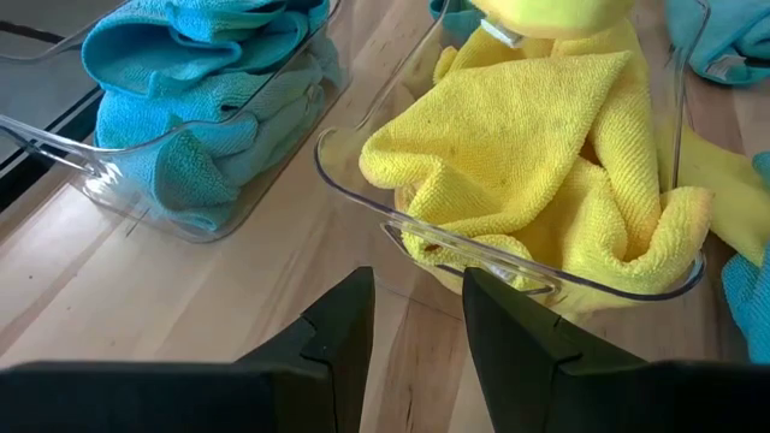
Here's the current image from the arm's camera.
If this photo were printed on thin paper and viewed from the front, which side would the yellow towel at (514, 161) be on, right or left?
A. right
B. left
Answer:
A
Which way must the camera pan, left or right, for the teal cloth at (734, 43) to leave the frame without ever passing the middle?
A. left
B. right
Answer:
A
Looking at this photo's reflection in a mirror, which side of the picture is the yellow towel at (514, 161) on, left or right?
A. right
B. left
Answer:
B
